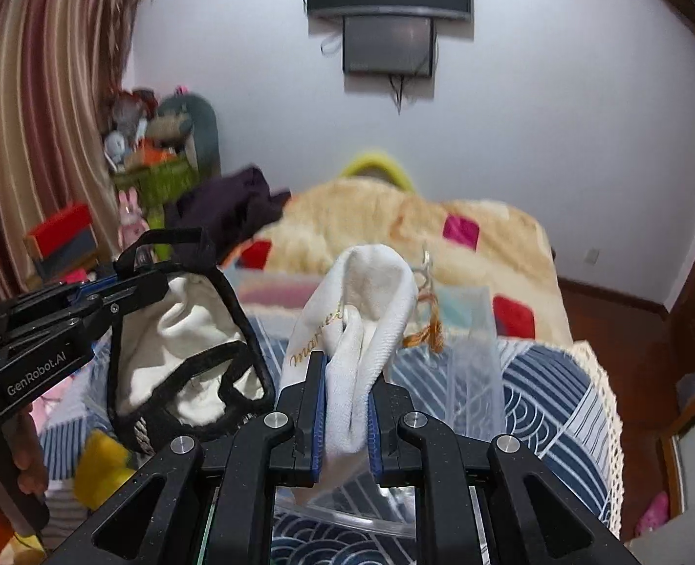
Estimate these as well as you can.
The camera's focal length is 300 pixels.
- Let me know the depth of the bed at (559, 385). I need it in centimetres. Roughly is fine. Just the number.
= 19
- Compared with the white cloth bag at (173, 351), is the spot at (375, 300) closer to the camera? Yes or no?
= Yes
- How far back from the lens is the spot at (445, 163), in centimetres? Roughly is fine. Just the number.
= 130
- Of the spot at (208, 226) and the spot at (342, 133), which lies nearer to the camera?
= spot at (208, 226)
- For this image, determine the depth of the spot at (519, 316). I need it in centimetres. Roughly is fine. Just the number.
= 44
- Compute the depth of the spot at (159, 138) in camera coordinates. I need it in centimetres. Roughly is fine. Just the number.
= 133
- The white cloth bag at (173, 351) is how far from the spot at (445, 163), in centimetres? Roughly is fine. Just the number.
= 141
- Depth to the spot at (239, 85), please. I need it in centimetres. Roughly is fine. Just the number.
= 130
